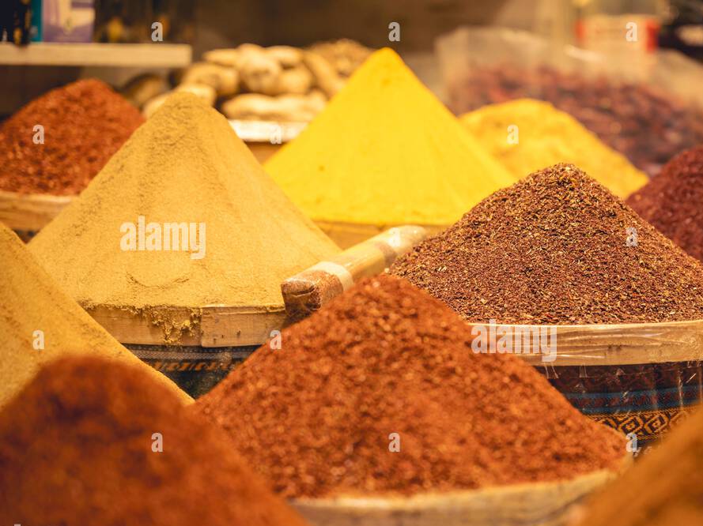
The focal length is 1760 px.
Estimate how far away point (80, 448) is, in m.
1.291
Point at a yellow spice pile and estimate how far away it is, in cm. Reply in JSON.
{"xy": [174, 197], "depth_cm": 191.6}
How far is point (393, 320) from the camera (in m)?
1.460
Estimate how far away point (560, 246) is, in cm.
180.1
